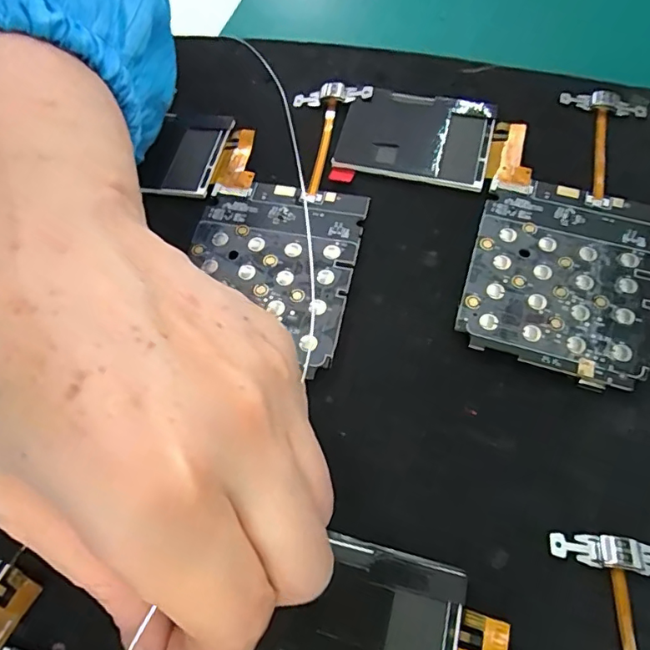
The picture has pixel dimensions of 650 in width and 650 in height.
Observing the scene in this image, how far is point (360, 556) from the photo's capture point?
0.14 metres

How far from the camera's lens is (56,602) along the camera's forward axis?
0.15m

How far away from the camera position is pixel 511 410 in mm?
164

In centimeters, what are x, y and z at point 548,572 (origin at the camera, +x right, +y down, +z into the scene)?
(6.2, 6.8, 14.2)

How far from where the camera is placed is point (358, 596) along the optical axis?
140mm

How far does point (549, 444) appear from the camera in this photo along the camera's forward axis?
0.517ft

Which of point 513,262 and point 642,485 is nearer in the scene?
point 642,485

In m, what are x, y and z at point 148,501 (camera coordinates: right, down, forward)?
(-0.030, 0.030, 0.091)

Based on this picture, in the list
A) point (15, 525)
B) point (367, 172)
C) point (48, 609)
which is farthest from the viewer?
point (367, 172)

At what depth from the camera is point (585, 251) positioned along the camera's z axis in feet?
0.60

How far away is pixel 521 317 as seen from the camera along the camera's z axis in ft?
0.57

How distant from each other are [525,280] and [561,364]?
3.2 cm

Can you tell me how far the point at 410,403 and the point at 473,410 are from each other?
0.02 meters

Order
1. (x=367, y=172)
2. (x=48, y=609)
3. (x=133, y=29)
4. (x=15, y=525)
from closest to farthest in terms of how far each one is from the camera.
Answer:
1. (x=15, y=525)
2. (x=48, y=609)
3. (x=133, y=29)
4. (x=367, y=172)

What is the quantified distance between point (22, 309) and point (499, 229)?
15.5 cm

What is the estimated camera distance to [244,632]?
0.11 m

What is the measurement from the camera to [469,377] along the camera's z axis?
6.69 inches

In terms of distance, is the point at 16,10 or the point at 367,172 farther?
the point at 367,172

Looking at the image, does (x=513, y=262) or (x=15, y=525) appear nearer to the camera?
(x=15, y=525)

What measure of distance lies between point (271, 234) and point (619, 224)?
12.9cm

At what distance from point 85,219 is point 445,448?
120 mm

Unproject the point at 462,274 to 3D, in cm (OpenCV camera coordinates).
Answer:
(4.9, -1.8, 18.3)
